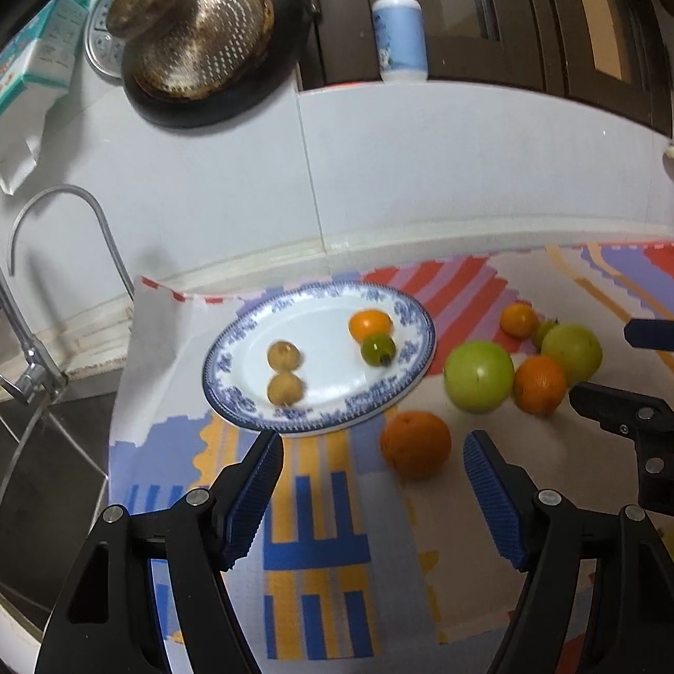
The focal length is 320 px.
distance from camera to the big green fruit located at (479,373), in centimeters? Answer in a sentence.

The estimated depth of the big green fruit located at (479,373) from the camera is 19.6 centimeters.

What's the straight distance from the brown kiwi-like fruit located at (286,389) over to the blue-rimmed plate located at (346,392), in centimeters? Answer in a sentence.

From the brown kiwi-like fruit located at (286,389) to the blue-rimmed plate located at (346,392) it is 4.6 centimeters.

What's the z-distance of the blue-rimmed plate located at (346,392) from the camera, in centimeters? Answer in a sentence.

The range from the camera to the blue-rimmed plate located at (346,392) is 24.5 centimeters.

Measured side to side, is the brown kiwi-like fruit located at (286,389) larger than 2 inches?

No

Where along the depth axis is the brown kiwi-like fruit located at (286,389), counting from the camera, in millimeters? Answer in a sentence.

The brown kiwi-like fruit located at (286,389) lies at roughly 232 millimeters from the camera.

